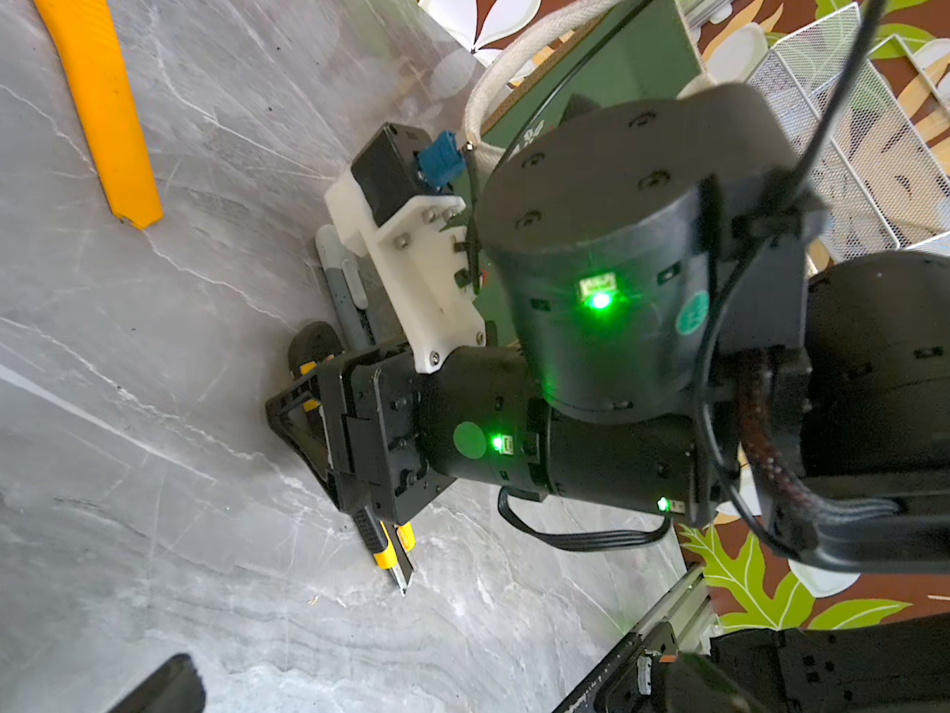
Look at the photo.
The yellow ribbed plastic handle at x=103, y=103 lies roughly 286 mm from the fingertips.
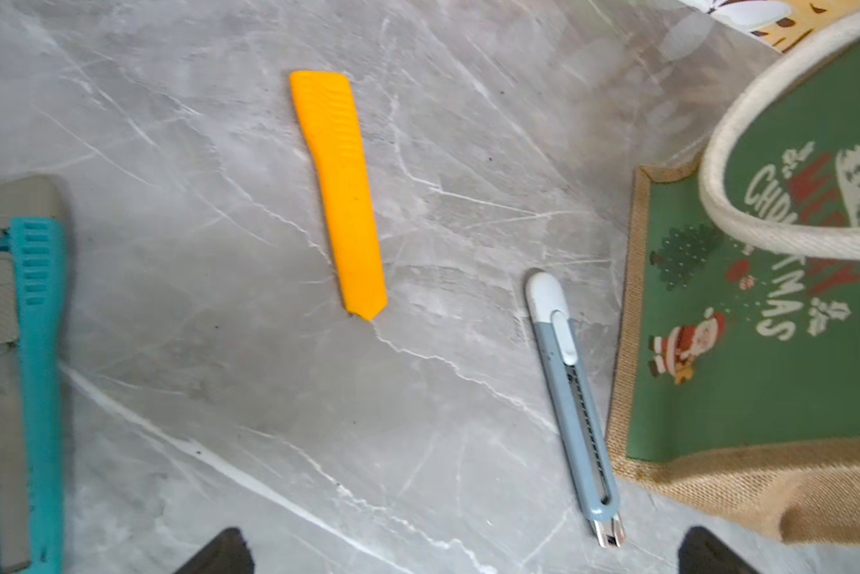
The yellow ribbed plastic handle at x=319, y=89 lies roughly 245 mm from the fingertips.
